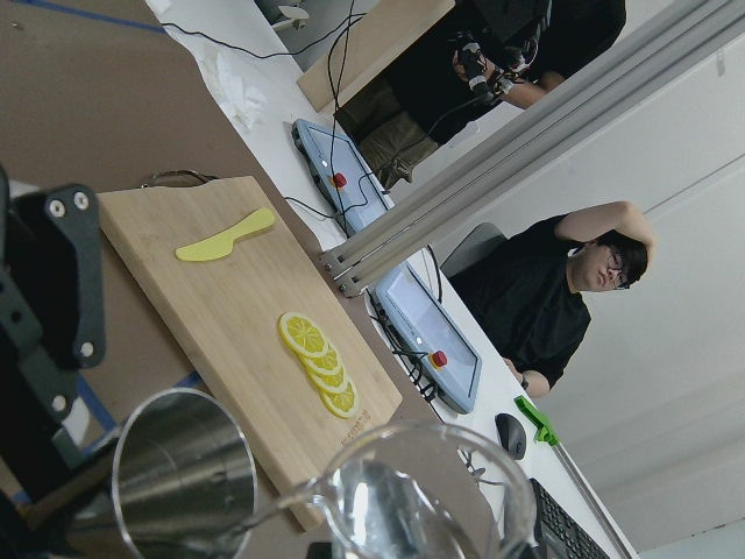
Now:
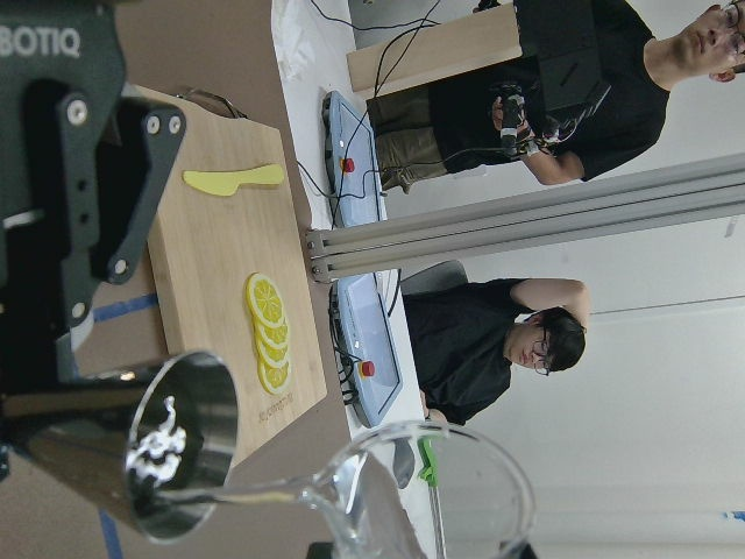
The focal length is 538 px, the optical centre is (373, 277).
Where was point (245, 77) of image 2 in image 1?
[200, 143]
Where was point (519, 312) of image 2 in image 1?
[570, 248]
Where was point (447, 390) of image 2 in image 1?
[532, 347]
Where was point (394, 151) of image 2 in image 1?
[381, 149]
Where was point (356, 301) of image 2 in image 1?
[401, 301]
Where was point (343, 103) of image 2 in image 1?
[310, 126]
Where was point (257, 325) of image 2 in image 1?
[304, 360]
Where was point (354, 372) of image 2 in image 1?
[426, 366]
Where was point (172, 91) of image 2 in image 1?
[136, 184]
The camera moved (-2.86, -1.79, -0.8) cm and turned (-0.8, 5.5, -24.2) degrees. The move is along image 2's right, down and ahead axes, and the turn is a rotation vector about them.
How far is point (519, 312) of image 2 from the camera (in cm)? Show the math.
Same point in image 1: (570, 248)
Lens distortion: small
Without the rotation = (570, 248) rotated by (0.8, -5.5, 24.2) degrees = (511, 312)
Parallax in x = 511 - 519 = -8 px, too small to triangulate
Estimated depth ~ 183.0 cm
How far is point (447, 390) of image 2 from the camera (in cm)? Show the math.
Same point in image 1: (532, 347)
Lens distortion: small
Without the rotation = (532, 347) rotated by (0.8, -5.5, 24.2) degrees = (439, 385)
Parallax in x = 439 - 447 = -8 px, too small to triangulate
Estimated depth ~ 175.1 cm
